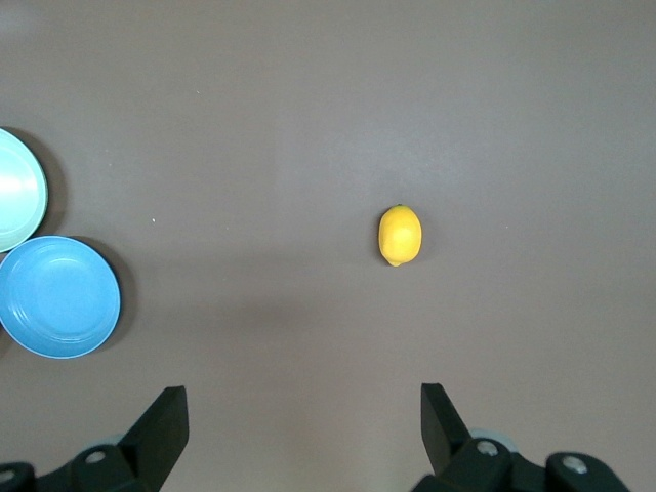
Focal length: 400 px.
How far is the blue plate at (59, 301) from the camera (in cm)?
65.1
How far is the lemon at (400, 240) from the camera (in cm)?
59.3
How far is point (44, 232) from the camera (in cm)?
63.3
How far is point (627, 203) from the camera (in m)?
0.62
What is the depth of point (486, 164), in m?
0.61
